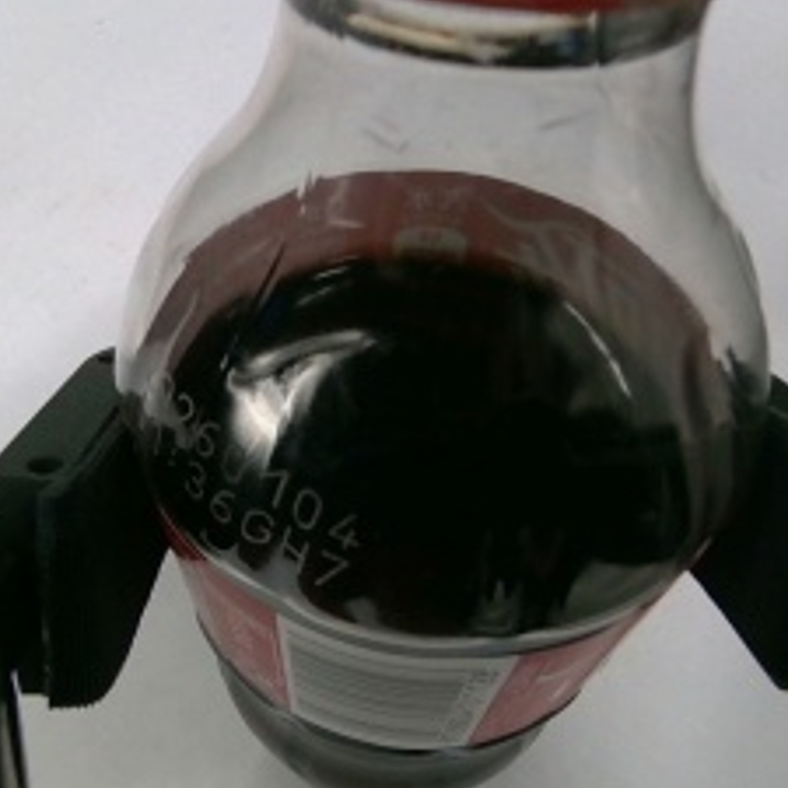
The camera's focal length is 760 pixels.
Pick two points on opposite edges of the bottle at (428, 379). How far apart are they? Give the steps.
Actual size ≈ 7.3 cm
Edges: (117, 379), (765, 379)
Size in the image = 765 − 117 = 648 px
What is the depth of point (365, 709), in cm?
8.3
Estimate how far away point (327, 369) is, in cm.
6.8
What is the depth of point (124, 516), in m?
0.086
